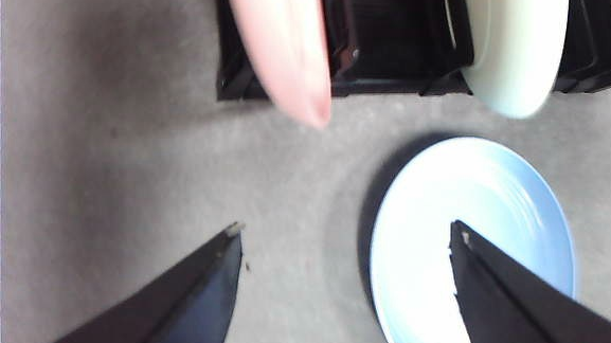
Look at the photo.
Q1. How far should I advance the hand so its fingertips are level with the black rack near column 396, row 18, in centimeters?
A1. Roughly 31.4 centimeters

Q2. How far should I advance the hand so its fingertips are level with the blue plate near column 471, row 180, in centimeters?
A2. Roughly 26.5 centimeters

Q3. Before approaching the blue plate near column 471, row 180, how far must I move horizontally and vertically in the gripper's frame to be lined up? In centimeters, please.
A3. Right by 10.6 centimeters / down by 12.1 centimeters

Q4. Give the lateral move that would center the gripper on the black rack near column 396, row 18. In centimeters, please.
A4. Right by 4.2 centimeters

